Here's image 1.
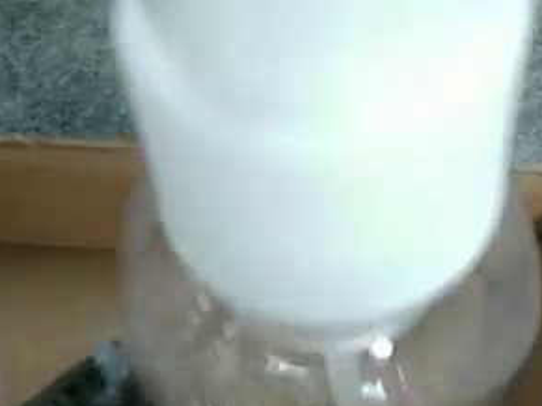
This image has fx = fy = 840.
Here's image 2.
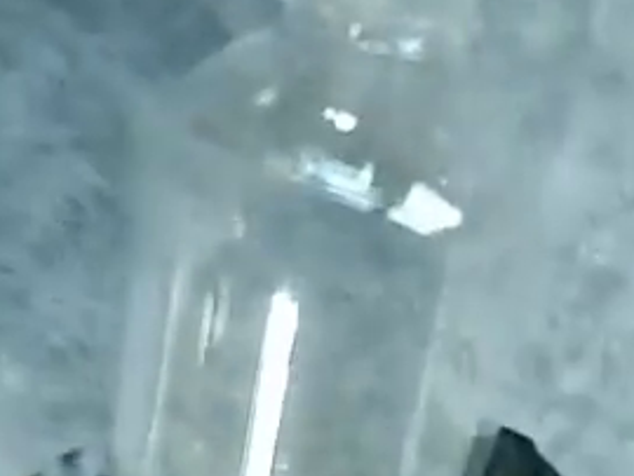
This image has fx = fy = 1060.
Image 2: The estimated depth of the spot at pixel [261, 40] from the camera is 11.8 centimetres.
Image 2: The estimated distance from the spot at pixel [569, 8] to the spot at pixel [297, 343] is 4.9 centimetres.
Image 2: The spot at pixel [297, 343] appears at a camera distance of 12.3 centimetres.
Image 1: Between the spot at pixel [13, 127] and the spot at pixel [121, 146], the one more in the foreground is the spot at pixel [121, 146].
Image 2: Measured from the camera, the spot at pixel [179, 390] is 12.5 centimetres away.
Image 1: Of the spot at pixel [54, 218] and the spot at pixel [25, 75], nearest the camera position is the spot at pixel [54, 218].
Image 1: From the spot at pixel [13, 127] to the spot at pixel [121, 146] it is 5.3 centimetres.
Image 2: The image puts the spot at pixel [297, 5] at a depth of 11.8 centimetres.
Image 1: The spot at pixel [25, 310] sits 16.5 centimetres from the camera.
